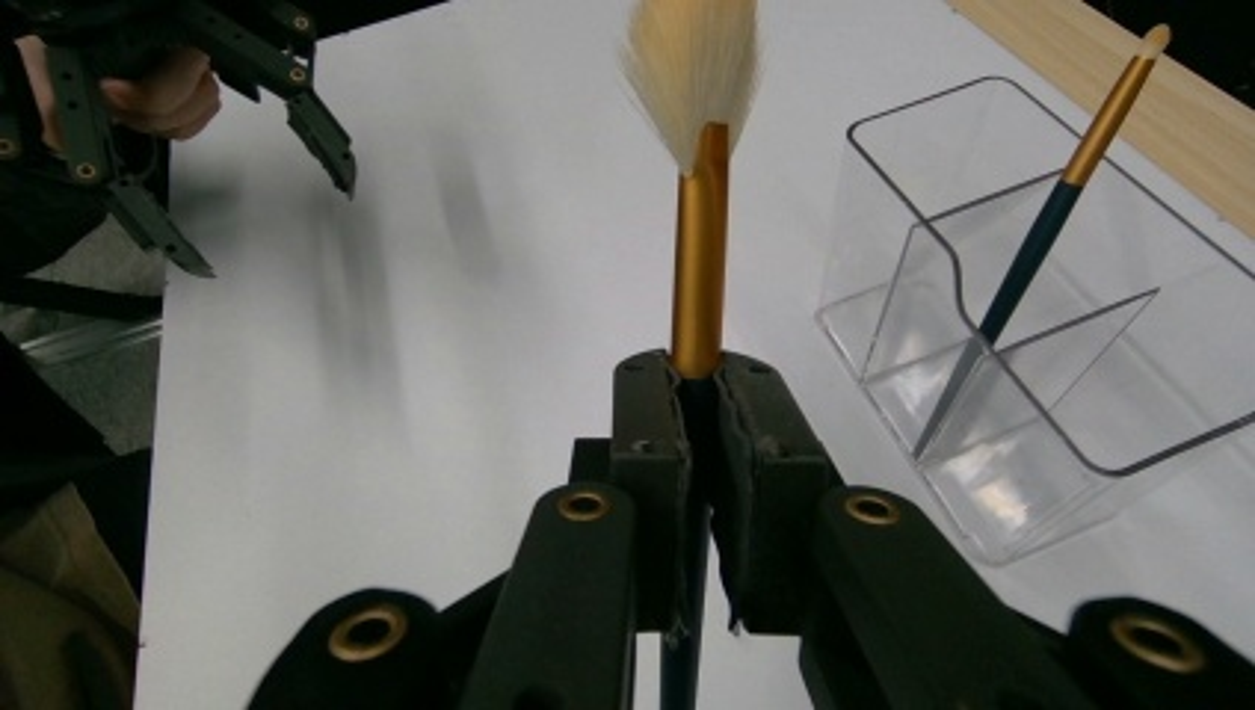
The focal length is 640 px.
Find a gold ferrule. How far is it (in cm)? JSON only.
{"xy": [702, 184], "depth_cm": 9.1}
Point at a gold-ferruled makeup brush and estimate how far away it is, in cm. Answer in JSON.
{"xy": [691, 51], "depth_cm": 8.7}
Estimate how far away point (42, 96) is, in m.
0.23
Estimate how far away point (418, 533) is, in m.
0.26
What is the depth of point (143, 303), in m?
1.22
